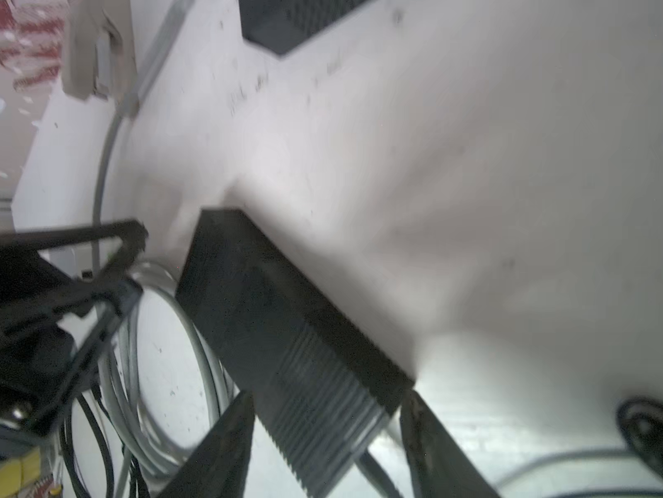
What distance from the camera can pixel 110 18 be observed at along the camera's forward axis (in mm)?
235

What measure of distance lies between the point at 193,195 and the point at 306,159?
0.11m

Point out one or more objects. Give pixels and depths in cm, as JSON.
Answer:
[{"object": "ribbed box", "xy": [276, 310], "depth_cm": 13.3}]

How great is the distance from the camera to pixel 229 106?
18.1 cm

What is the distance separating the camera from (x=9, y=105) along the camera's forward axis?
42.9cm

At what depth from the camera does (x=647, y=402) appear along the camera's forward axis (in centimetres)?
8.6

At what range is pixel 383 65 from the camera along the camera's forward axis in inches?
4.86

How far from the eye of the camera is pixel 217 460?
0.07 metres

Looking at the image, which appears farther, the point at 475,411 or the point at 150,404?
the point at 150,404

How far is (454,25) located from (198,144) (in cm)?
17.5

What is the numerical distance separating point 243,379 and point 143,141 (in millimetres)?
221

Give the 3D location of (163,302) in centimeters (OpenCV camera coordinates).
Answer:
(-14.9, 4.4, 24.6)

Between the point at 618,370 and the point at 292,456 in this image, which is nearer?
the point at 618,370

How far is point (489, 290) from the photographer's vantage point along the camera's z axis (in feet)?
0.35

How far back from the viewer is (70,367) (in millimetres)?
135

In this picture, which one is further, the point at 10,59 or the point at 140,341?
the point at 10,59

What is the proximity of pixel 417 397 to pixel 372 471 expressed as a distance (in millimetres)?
79

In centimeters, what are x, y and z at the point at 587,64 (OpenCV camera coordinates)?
(8.1, -5.5, 8.8)
